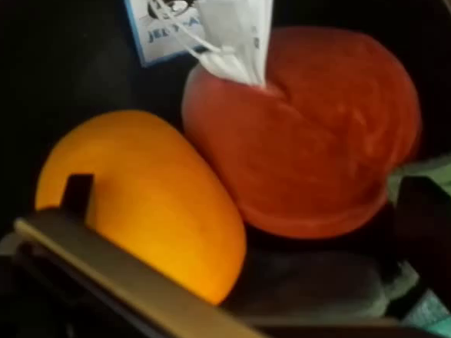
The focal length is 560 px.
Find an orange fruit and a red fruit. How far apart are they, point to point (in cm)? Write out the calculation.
Orange fruit: at (164, 213), depth ≈ 15.8 cm
Red fruit: at (304, 140), depth ≈ 16.8 cm
Offset across the image ≈ 4.7 cm
Depth offset = 16.8 − 15.8 = 1.0 cm
Distance = √(offset across the image² + depth offset²) = √(4.7² + 1.0²) = 4.8 cm
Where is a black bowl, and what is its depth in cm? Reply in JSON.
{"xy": [44, 71], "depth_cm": 21.1}
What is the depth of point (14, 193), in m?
0.210
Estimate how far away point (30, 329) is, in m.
0.111
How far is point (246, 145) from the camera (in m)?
0.174
